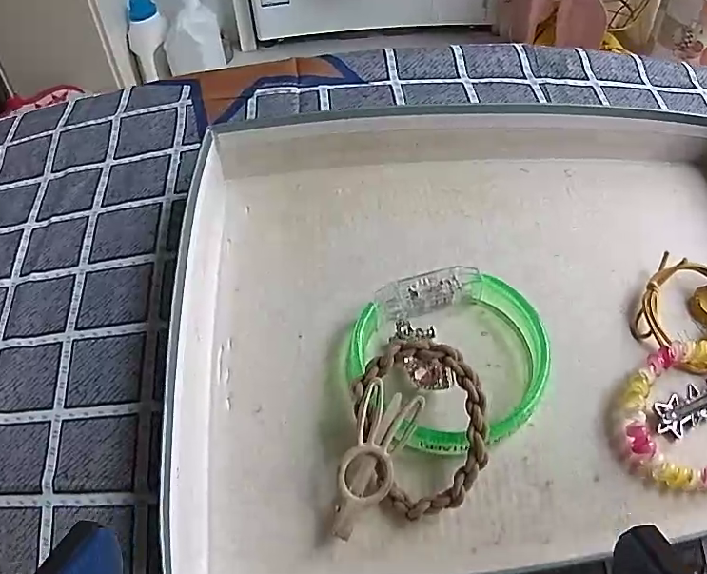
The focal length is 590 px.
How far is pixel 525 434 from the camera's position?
0.211m

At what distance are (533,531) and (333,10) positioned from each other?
1.350m

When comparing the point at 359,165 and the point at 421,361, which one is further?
the point at 359,165

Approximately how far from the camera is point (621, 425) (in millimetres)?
210

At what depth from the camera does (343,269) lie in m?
0.262

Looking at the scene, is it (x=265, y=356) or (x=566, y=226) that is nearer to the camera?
(x=265, y=356)

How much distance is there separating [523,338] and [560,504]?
0.231 feet

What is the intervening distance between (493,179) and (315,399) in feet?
0.484

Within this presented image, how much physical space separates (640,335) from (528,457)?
7.7 cm

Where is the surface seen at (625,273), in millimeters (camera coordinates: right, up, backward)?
(126, 9, -253)

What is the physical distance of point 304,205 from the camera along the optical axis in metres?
0.287

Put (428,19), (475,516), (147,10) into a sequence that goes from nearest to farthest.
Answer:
(475,516), (147,10), (428,19)

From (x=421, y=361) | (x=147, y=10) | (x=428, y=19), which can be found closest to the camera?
(x=421, y=361)

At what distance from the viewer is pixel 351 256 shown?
10.49 inches

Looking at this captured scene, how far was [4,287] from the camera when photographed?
0.274 meters

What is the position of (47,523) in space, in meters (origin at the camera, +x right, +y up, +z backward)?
(-0.125, -0.092, -0.200)

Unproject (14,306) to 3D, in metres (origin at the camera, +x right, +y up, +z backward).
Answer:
(-0.173, -0.005, -0.265)

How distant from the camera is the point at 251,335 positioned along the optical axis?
0.244 m

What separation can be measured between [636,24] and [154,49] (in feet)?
3.707

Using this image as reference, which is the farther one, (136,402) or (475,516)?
(136,402)

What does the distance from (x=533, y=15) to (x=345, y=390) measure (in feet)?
3.982

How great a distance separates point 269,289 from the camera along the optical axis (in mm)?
258

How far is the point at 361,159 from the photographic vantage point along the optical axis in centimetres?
29.8
